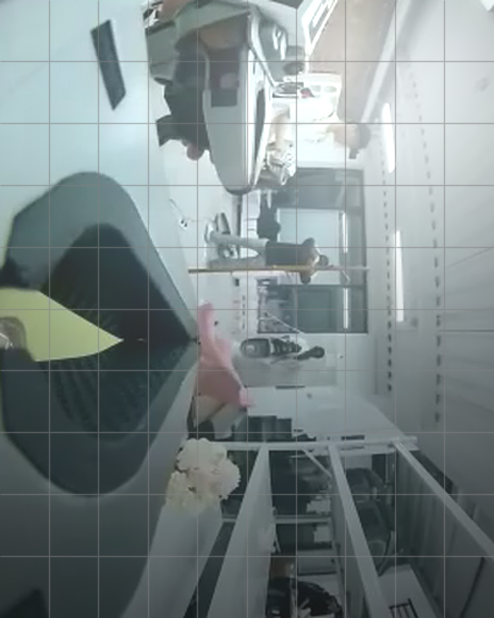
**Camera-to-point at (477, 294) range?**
1.82 m

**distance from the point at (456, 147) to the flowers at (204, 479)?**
3.46 m

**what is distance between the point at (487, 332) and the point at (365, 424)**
3.42 m

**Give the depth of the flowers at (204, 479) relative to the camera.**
0.40 m

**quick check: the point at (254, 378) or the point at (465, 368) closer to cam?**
The point at (465, 368)

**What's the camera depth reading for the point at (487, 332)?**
1.65 m

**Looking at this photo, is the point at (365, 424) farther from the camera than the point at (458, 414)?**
Yes

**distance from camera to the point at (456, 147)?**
2.05 m

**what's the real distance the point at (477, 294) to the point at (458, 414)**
1.31 m

